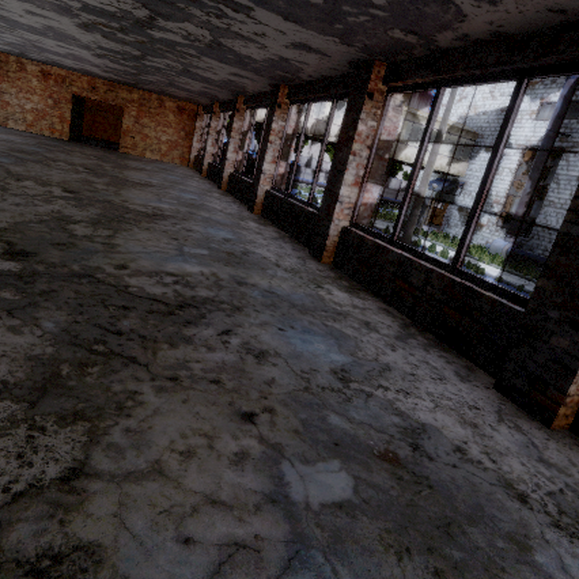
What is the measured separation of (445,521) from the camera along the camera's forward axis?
219cm

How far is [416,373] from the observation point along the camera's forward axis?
153 inches

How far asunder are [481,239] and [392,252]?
1051 inches

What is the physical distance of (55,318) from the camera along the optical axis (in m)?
3.19

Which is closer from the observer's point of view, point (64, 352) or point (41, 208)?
point (64, 352)

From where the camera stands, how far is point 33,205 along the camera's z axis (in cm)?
642

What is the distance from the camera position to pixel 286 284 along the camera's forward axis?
5620mm

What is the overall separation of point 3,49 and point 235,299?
2040 cm

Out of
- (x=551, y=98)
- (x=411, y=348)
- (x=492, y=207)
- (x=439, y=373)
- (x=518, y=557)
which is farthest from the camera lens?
(x=492, y=207)

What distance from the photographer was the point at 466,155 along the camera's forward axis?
38.5 metres

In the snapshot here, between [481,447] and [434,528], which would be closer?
[434,528]

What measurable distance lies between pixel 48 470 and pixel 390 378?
8.57 ft

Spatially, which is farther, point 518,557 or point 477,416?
point 477,416

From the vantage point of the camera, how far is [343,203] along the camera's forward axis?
7.18 meters

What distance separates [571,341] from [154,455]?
3.12m

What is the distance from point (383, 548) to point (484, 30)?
4.90 m

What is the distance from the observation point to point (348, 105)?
23.6 ft

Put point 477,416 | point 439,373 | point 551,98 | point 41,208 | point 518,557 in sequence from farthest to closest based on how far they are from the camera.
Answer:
point 551,98
point 41,208
point 439,373
point 477,416
point 518,557

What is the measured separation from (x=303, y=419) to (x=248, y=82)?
1080cm

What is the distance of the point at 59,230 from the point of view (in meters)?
5.49

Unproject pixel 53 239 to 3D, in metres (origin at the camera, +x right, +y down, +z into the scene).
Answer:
(-2.80, -0.59, 5.04)

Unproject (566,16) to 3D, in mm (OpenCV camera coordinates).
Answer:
(2398, -2369, 3885)

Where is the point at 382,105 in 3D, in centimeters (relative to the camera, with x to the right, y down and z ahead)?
(144, -286, 683)
